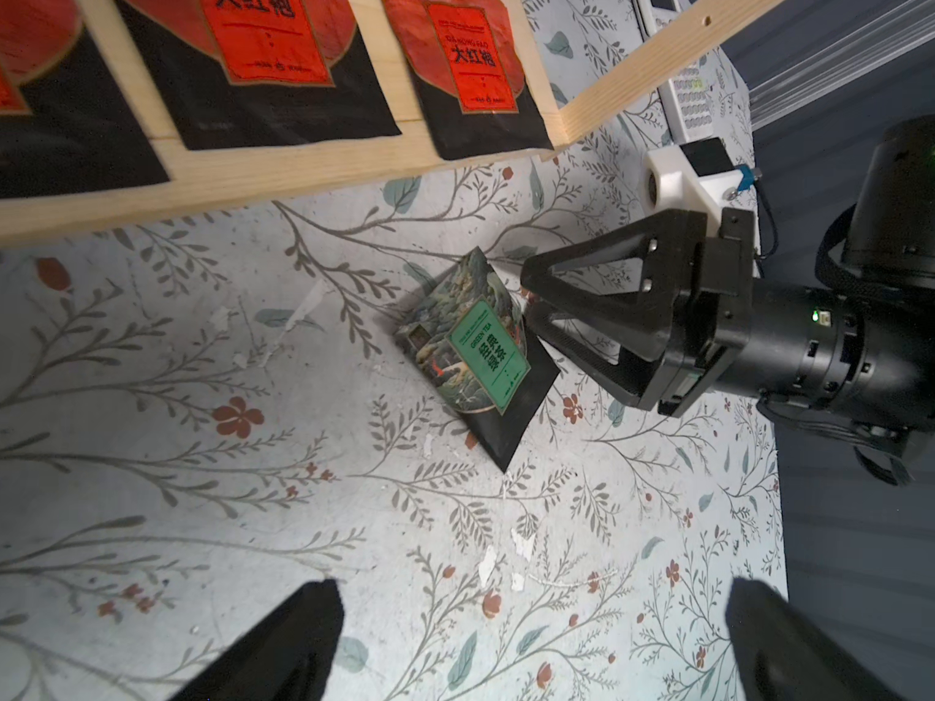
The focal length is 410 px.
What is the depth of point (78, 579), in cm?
11.8
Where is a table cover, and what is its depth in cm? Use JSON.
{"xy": [132, 382], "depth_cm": 13.1}
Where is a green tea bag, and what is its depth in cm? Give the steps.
Pixel: (479, 356)
Edges: (434, 289), (533, 415)
Size in the image = sqrt((533 - 434)^2 + (415 - 289)^2) = 160 px
Real size ≈ 8.7 cm
Distance = focal length * real size / size in the image = 410 * 8.7 / 160 = 22.3 cm
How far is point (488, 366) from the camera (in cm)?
21.8
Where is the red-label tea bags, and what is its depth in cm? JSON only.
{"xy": [266, 45], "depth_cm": 14.3}
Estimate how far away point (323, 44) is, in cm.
15.8
